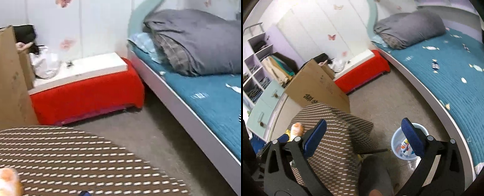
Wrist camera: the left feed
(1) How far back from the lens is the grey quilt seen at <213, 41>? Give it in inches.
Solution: 40.1 in
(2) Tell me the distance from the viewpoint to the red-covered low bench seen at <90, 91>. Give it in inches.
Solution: 50.8 in
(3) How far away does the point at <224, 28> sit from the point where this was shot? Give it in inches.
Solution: 43.0 in
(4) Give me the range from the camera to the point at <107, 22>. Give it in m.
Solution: 1.435 m
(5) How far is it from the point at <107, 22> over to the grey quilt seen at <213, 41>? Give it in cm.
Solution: 80.4 cm
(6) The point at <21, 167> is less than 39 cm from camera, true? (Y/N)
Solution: Y
